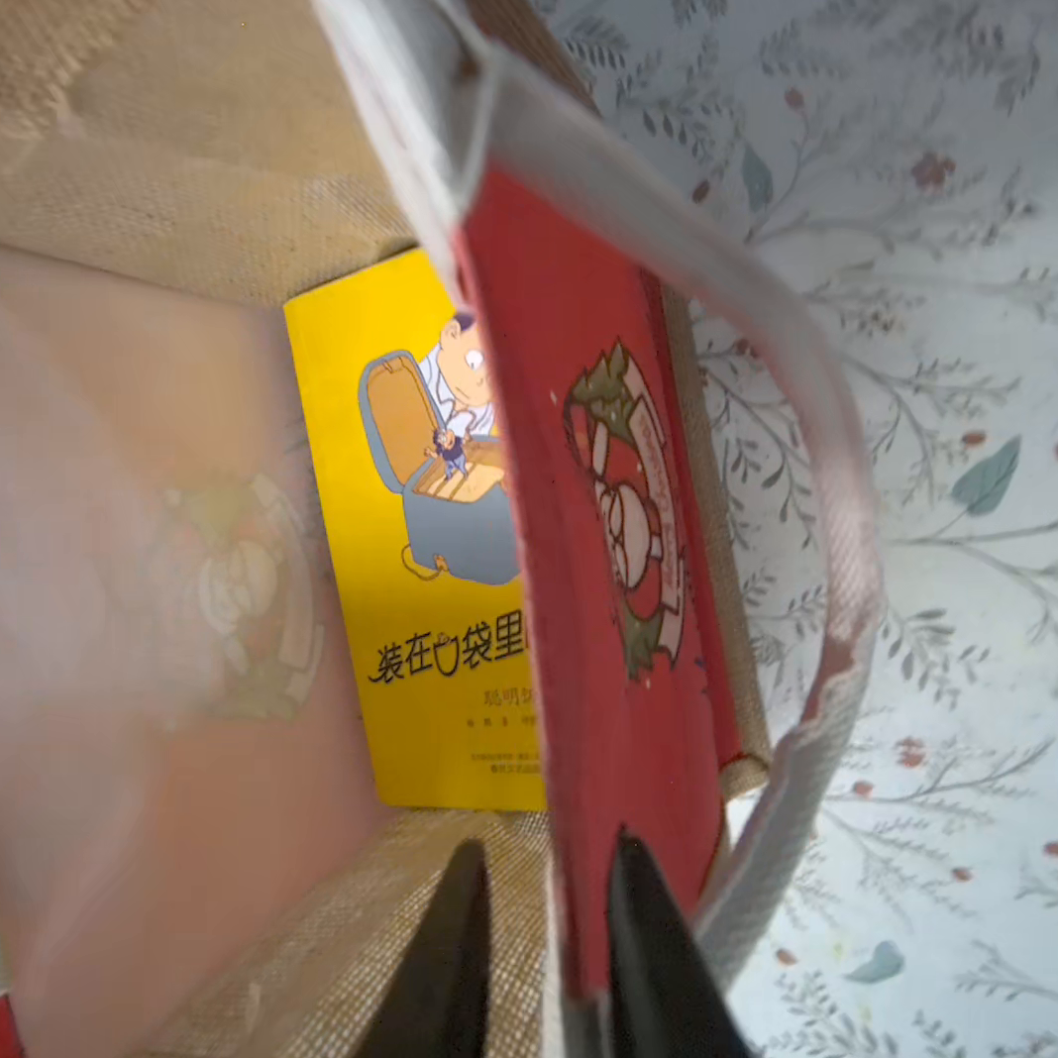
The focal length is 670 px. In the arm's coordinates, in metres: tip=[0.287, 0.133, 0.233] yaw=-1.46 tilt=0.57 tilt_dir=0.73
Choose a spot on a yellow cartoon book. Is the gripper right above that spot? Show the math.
Yellow cartoon book: at (385, 350)
Spot straight below the gripper: (564, 883)
Error right in the image ≈ -0.124 m
Error up in the image ≈ 0.104 m
Image right, in the arm's axes = (cos(yaw), sin(yaw)) = (cos(-1.46), sin(-1.46)) = (0.111, -0.994)
Image up, in the arm's axes = (-sin(yaw), cos(yaw)) = (0.994, 0.111)
Move = error right × image right + error up × image up = -0.124 × (0.111, -0.994) + 0.104 × (0.994, 0.111) = (0.090, 0.135) m
Target = tip + move = (0.287, 0.133) + (0.090, 0.135) = (0.377, 0.268) m
Length of the move = √(0.090² + 0.135²) = 0.162 m
Lined up (within 0.02 m)? 0.162 ≥ 0.02, so no
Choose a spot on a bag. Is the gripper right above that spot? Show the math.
Bag: at (88, 519)
Spot straight below the gripper: (564, 883)
Error right in the image ≈ -0.186 m
Error up in the image ≈ 0.044 m
Image right, in the arm's axes = (cos(yaw), sin(yaw)) = (cos(-1.46), sin(-1.46)) = (0.111, -0.994)
Image up, in the arm's axes = (-sin(yaw), cos(yaw)) = (0.994, 0.111)
Move = error right × image right + error up × image up = -0.186 × (0.111, -0.994) + 0.044 × (0.994, 0.111) = (0.023, 0.190) m
Target = tip + move = (0.287, 0.133) + (0.023, 0.190) = (0.310, 0.323) m
Length of the move = √(0.023² + 0.190²) = 0.191 m
Lined up (within 0.02 m)? 0.191 ≥ 0.02, so no
